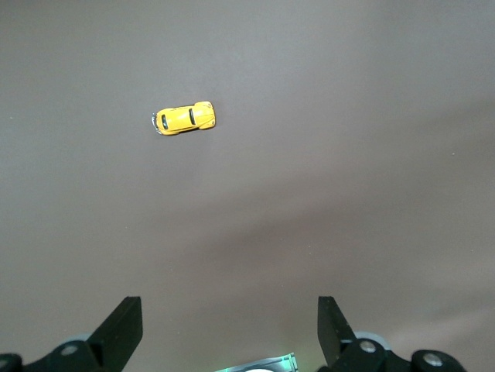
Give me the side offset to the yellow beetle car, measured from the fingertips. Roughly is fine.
130mm left.
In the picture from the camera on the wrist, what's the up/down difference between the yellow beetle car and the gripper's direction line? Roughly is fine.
149mm up.
